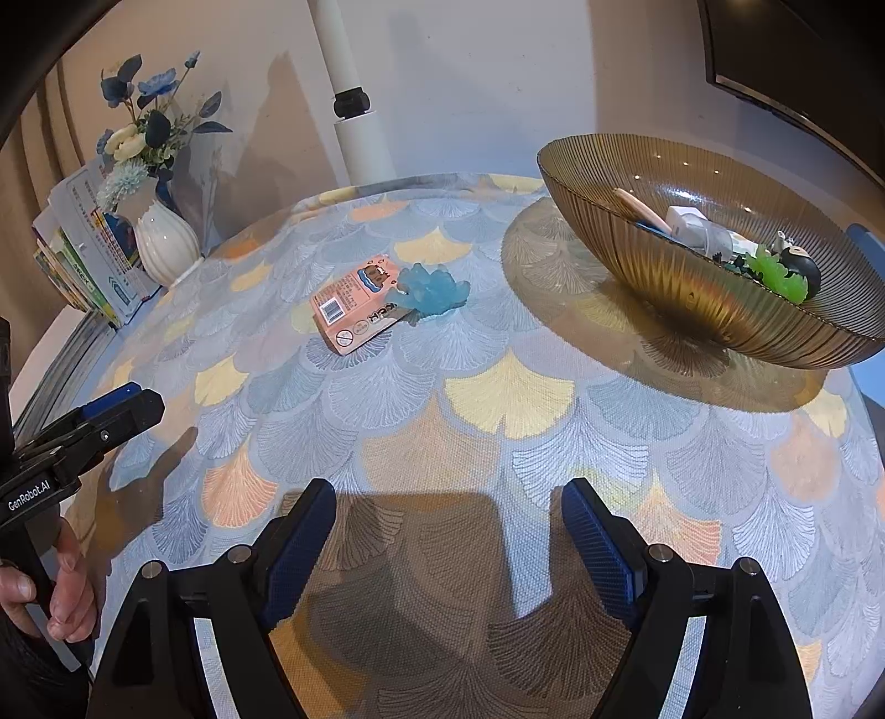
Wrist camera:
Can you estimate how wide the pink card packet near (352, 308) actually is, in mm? About 49 mm.
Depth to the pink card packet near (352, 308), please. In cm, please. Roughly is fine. About 18 cm.
